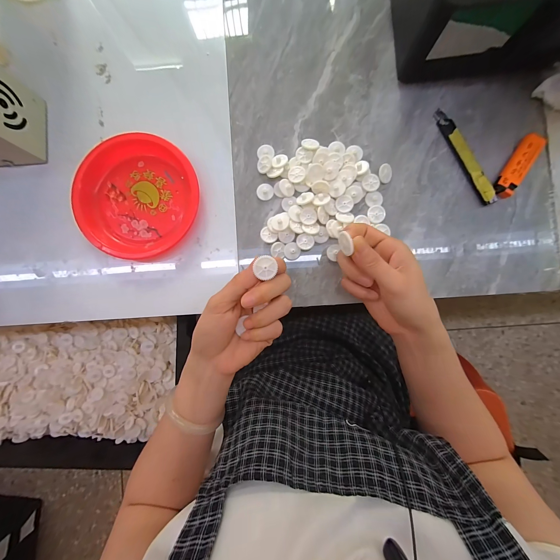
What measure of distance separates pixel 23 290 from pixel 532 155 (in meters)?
0.663

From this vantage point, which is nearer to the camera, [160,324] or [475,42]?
[475,42]

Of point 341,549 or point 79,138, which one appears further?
point 79,138

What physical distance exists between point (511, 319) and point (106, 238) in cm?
148.4

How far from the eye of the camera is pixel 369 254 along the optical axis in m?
0.211

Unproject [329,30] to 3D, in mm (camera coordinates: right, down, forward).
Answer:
(65, -330, 312)

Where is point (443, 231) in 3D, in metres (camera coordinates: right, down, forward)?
(0.205, -0.061, 0.297)

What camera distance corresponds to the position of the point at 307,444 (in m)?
0.233

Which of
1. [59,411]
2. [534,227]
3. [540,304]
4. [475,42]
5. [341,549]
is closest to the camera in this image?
[341,549]

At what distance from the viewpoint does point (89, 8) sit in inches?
12.50

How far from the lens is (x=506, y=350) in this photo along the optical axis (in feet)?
3.436

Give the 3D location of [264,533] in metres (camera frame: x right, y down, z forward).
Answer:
(-0.011, 0.186, 0.173)

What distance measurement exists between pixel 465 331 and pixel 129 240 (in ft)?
4.216

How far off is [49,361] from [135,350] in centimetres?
15.9

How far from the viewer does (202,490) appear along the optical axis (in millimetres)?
211

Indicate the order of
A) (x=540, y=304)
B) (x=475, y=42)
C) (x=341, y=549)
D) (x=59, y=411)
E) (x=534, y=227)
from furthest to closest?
1. (x=540, y=304)
2. (x=59, y=411)
3. (x=534, y=227)
4. (x=475, y=42)
5. (x=341, y=549)

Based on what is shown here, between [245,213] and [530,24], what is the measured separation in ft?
1.162

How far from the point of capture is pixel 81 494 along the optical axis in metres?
1.084

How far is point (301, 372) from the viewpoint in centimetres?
35.3

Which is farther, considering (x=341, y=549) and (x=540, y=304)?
(x=540, y=304)

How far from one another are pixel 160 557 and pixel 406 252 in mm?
321

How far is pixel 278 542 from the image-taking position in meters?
0.168

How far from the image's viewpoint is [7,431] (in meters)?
0.435
